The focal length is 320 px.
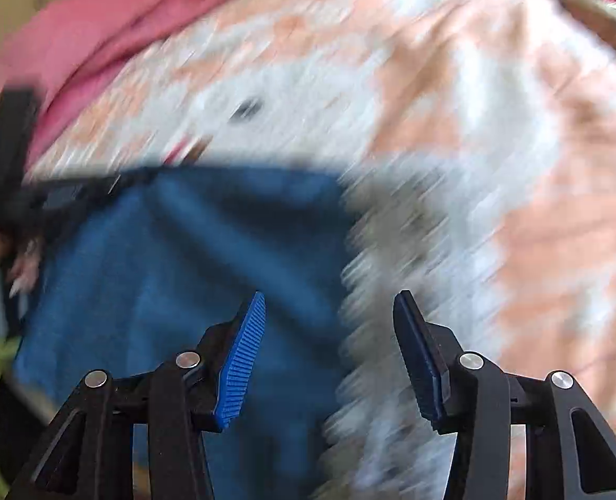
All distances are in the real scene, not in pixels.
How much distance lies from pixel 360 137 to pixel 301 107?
7.9 centimetres

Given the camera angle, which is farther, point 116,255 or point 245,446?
point 116,255

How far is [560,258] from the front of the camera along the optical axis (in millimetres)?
130

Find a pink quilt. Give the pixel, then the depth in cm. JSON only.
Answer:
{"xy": [110, 31], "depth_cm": 52.3}

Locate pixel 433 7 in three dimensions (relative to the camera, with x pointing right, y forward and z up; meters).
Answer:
(0.165, 0.316, 0.321)

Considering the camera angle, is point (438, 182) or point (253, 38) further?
point (253, 38)

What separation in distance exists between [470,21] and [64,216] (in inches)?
19.21

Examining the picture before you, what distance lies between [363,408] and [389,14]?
0.440 metres

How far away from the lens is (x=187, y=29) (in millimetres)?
682

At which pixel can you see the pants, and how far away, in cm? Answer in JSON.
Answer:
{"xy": [185, 262], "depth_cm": 19.8}

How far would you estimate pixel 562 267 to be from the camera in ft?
0.418

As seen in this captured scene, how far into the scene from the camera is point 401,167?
0.164 m

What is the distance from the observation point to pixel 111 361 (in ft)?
0.609

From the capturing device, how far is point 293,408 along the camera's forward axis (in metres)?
0.140

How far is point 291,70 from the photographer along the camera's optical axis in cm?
30.9

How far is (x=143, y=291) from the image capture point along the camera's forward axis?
200mm

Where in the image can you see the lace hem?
(373,294)

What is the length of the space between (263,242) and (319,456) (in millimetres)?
119

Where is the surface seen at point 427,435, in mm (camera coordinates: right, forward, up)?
(46, 107, -76)

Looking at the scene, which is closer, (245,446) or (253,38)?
(245,446)
